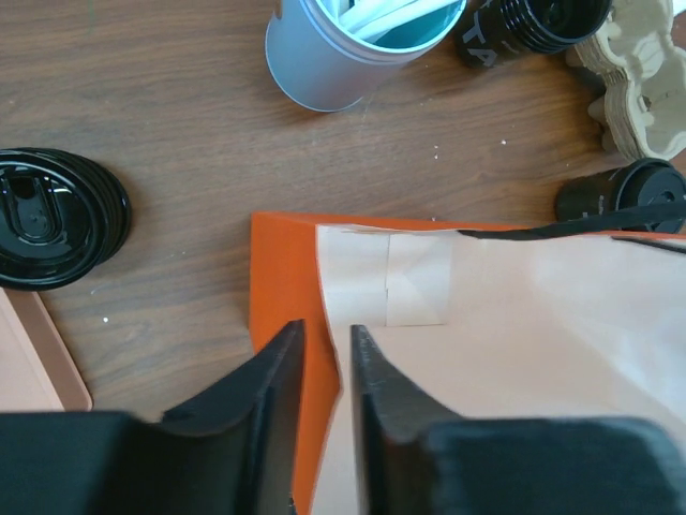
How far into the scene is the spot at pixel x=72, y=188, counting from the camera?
~10.4 inches

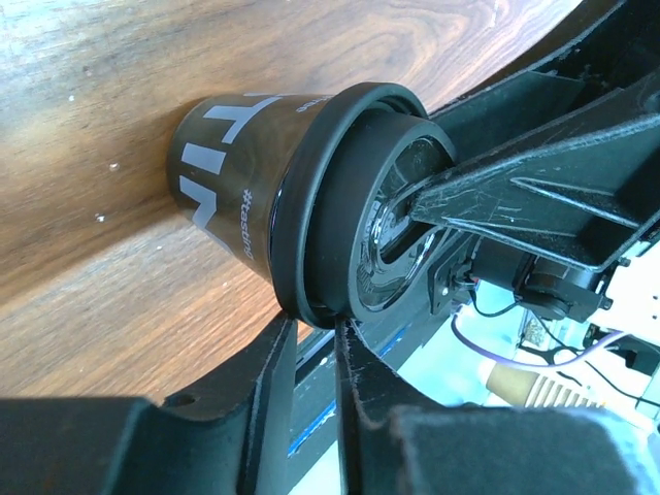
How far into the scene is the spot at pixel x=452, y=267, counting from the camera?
~17.8 inches

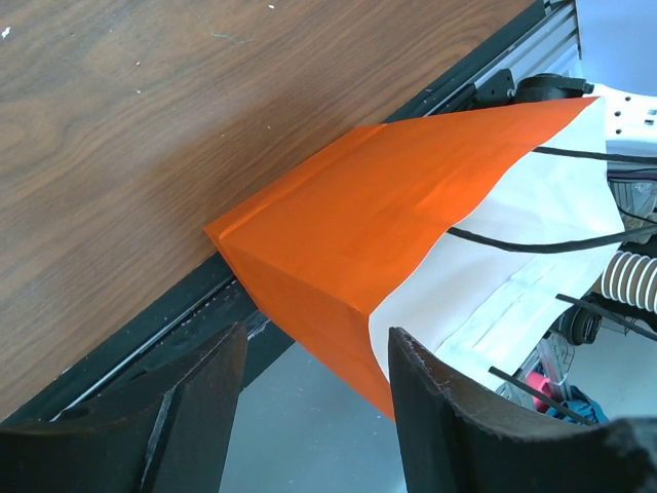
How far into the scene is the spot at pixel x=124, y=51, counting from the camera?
~12.7 inches

